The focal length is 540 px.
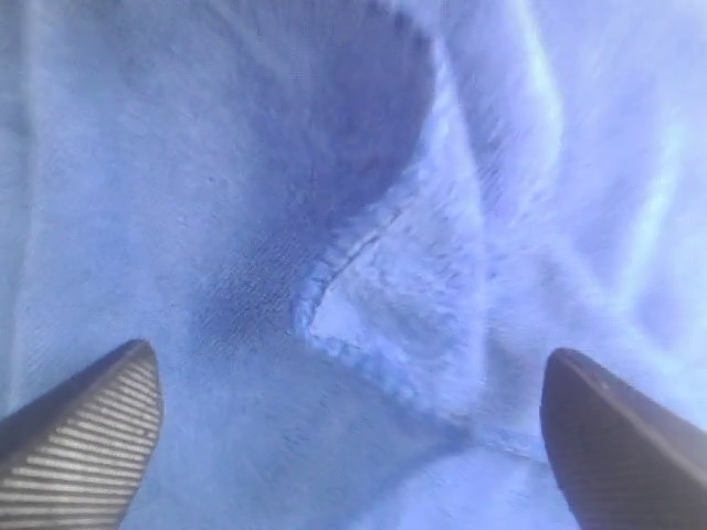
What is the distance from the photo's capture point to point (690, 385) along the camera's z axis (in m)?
0.148

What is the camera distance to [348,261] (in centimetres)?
13.9

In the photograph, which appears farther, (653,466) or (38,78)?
(38,78)

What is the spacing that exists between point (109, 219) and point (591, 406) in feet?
0.378

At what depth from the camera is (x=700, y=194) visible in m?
0.137

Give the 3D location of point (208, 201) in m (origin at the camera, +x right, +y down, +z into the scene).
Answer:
(-0.036, -0.010, 0.136)

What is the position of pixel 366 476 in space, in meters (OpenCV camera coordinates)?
(0.004, 0.065, 0.151)

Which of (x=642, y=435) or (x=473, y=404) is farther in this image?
(x=473, y=404)

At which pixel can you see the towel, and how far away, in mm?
(331,220), 137 mm

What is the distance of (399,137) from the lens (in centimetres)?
13.3

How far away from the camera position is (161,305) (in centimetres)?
14.0

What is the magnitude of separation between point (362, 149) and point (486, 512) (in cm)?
10.7

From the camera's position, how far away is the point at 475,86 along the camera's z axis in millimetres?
131

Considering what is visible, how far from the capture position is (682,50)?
0.130 metres

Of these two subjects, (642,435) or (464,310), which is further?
(464,310)

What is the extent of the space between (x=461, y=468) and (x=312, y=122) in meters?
0.102

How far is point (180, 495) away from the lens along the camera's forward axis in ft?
0.496

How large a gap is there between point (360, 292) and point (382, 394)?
29 mm
